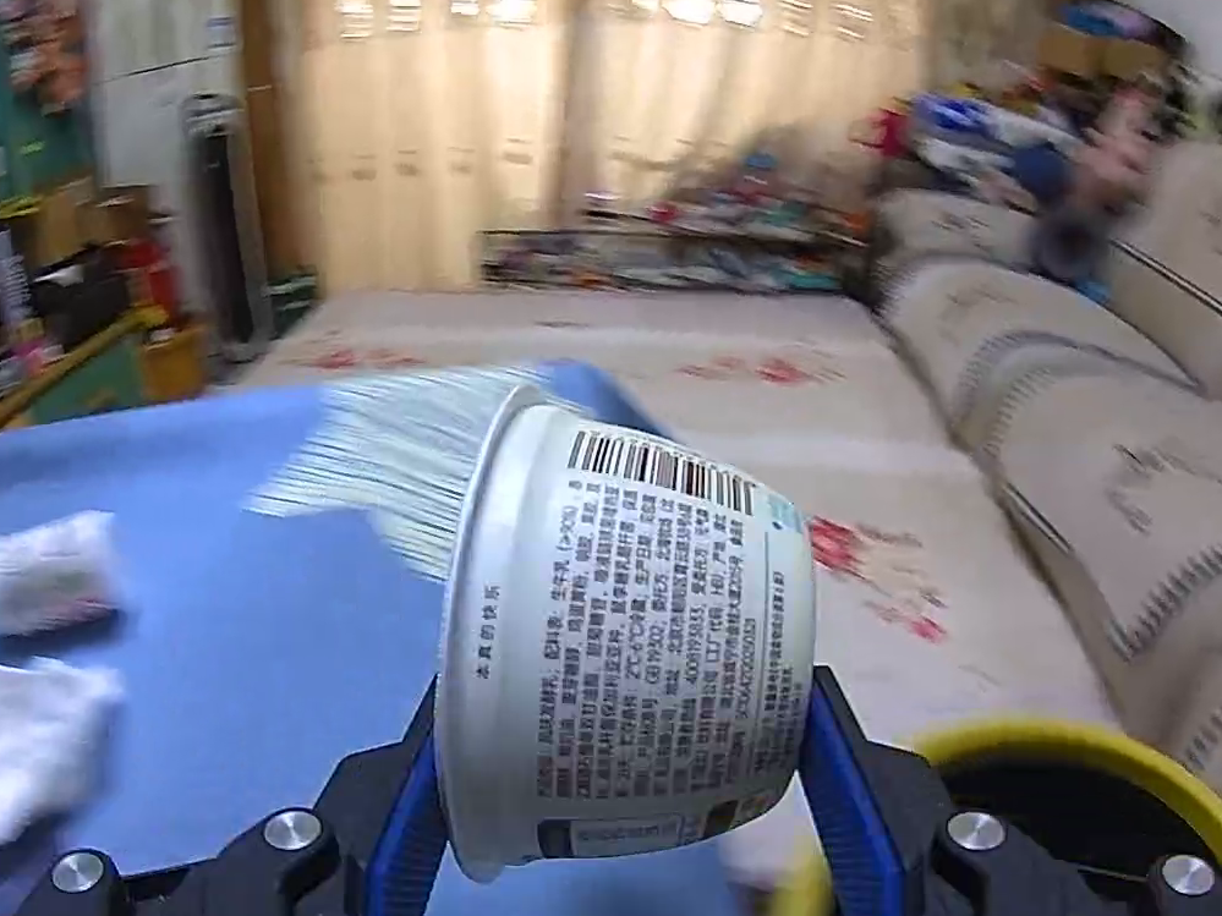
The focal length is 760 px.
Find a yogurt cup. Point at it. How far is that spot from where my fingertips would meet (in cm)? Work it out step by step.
Where the fingertips would meet: pixel (637, 707), depth ≈ 12.9 cm
Yogurt cup: pixel (626, 643), depth ≈ 10.0 cm
Ahead = object depth − fingertip depth = 10.0 − 12.9 = -2.9 cm
Right of the fingertips ≈ -0.2 cm
Down from the fingertips ≈ -1.7 cm
Total distance = √(ahead² + right² + down²) = √((-2.9)² + (-0.2)² + (-1.7)²) = 3.4 cm
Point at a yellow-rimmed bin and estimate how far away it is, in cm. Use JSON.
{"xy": [1214, 802], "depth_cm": 25.1}
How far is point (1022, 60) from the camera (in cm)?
214.5
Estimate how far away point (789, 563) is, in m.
0.115
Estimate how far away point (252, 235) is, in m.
2.211
